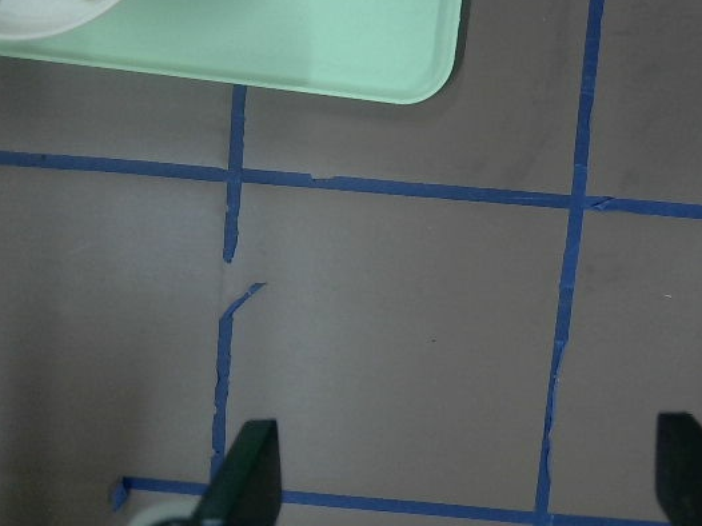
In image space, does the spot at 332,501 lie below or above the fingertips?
below
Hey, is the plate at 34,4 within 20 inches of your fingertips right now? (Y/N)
Y
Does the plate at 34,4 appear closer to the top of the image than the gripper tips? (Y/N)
Y
